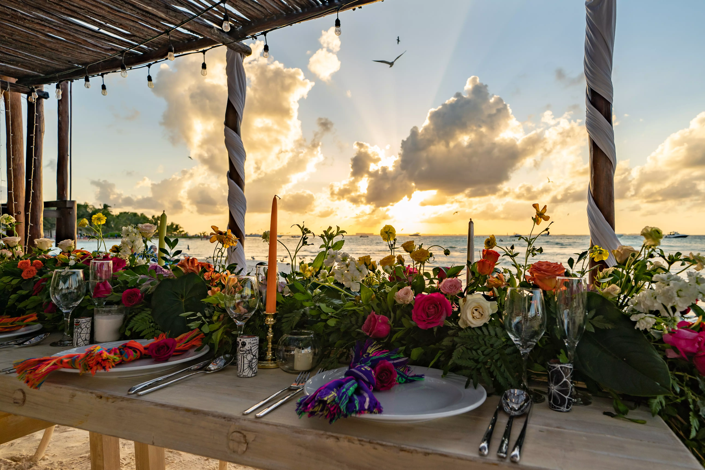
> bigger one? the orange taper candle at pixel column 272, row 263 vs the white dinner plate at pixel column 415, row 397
The white dinner plate.
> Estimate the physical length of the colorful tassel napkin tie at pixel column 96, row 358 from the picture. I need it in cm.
About 33.2 centimetres.
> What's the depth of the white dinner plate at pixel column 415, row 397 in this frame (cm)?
About 75.2 centimetres.
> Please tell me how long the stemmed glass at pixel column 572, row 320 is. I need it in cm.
About 19.4 centimetres.
